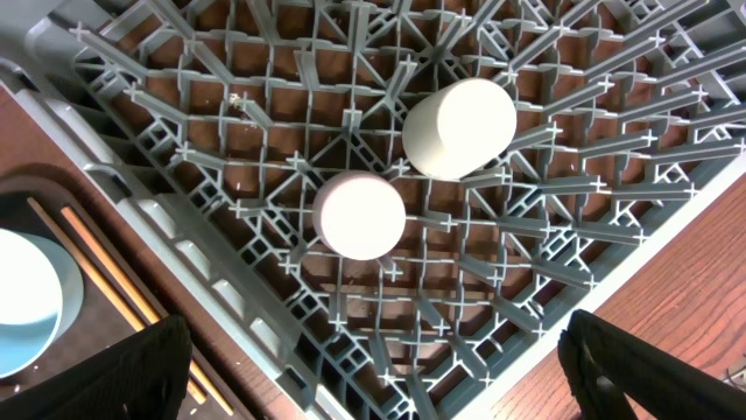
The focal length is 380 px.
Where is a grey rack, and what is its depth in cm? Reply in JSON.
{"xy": [654, 81], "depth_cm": 36.1}
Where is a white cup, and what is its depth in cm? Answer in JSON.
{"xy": [459, 124], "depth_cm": 25.7}
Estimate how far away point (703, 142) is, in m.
0.359
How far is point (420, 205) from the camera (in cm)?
35.4
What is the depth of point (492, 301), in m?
0.360
